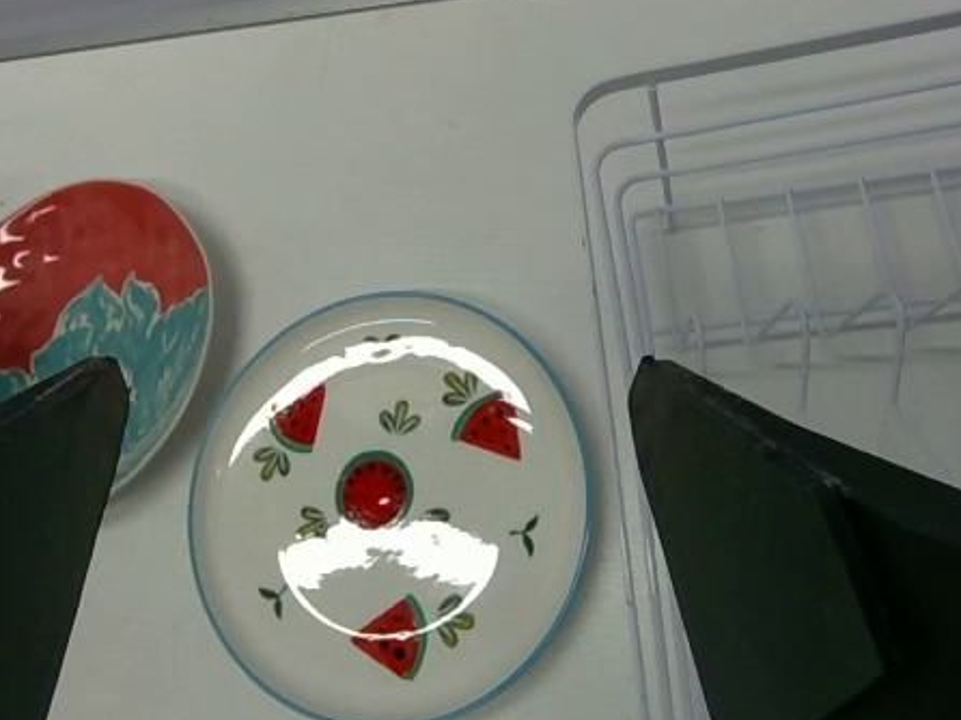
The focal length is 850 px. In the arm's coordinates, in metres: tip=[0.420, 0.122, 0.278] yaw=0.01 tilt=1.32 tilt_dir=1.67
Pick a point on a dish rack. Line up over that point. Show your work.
Dish rack: pixel (822, 218)
Spot straight below the gripper: (577, 551)
Offset right in the image ≈ 0.128 m
Offset up in the image ≈ 0.146 m
Image right, in the arm's axes = (cos(yaw), sin(yaw)) = (cos(0.01), sin(0.01)) = (1.000, 0.010)
Image up, in the arm's axes = (-sin(yaw), cos(yaw)) = (-0.010, 1.000)
Move = offset right × image right + offset up × image up = 0.128 × (1.000, 0.010) + 0.146 × (-0.010, 1.000) = (0.127, 0.147) m
Goal = tip + move = (0.420, 0.122) + (0.127, 0.147) = (0.547, 0.269) m
Distance to move = √(0.127² + 0.147²) = 0.194 m
Lined up to begin with (within 0.02 m)? 0.194 ≥ 0.02, so no
